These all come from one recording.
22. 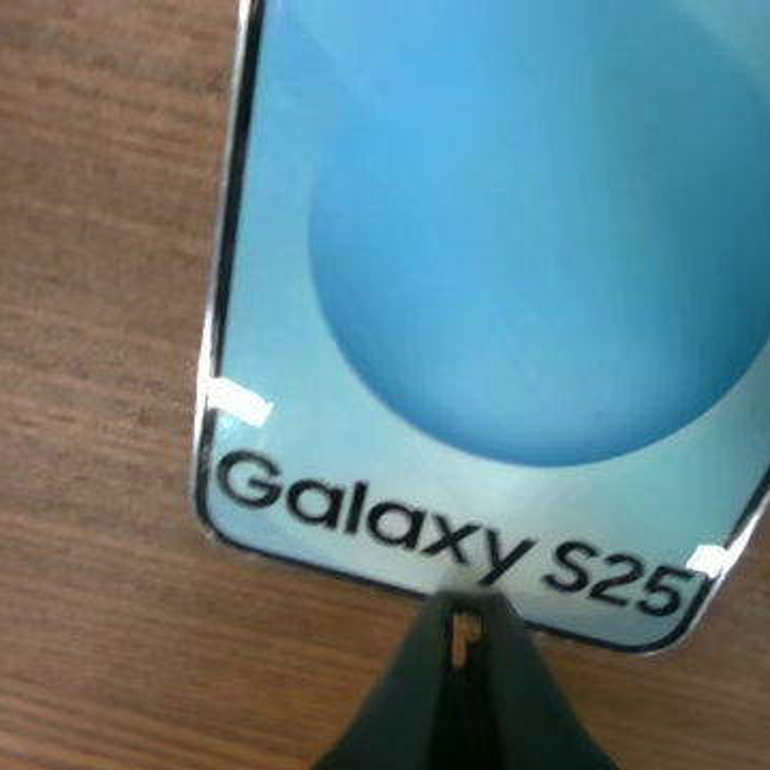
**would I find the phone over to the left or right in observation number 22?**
right

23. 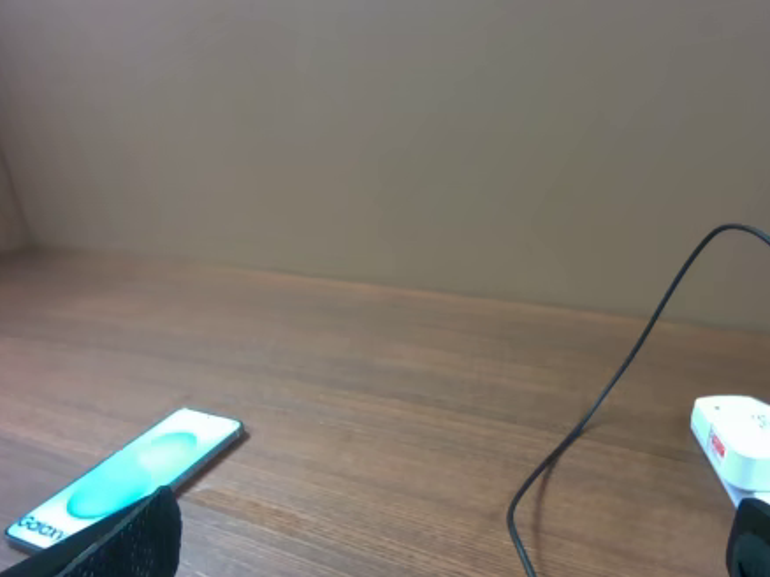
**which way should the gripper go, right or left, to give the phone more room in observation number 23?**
right

